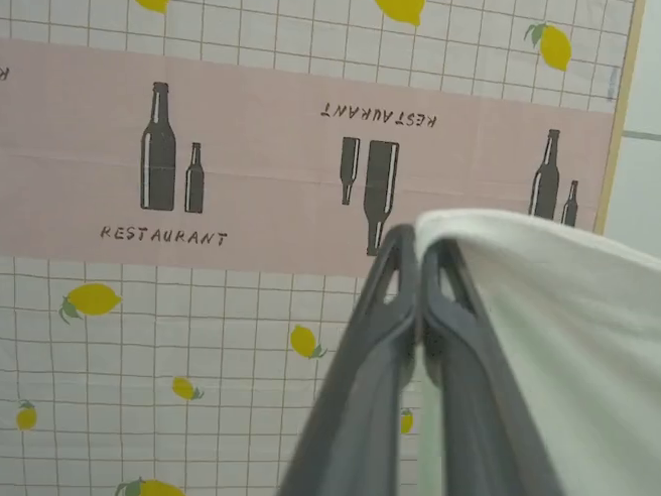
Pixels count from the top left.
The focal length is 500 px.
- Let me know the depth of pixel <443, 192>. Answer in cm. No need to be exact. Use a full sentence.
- Seen from the camera, pixel <443, 192> lies at a depth of 76 centimetres.
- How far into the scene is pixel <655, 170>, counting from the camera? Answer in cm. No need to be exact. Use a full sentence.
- Pixel <655, 170> appears at a camera distance of 95 centimetres.
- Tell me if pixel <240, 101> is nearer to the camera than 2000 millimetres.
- yes
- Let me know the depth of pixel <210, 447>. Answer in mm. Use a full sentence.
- In this image, the depth of pixel <210, 447> is roughly 867 millimetres.
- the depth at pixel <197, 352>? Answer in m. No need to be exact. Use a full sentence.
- The camera sees pixel <197, 352> at a depth of 0.82 metres.
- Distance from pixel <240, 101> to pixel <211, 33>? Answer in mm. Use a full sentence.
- Pixel <240, 101> lies at a distance from pixel <211, 33> of about 98 millimetres.
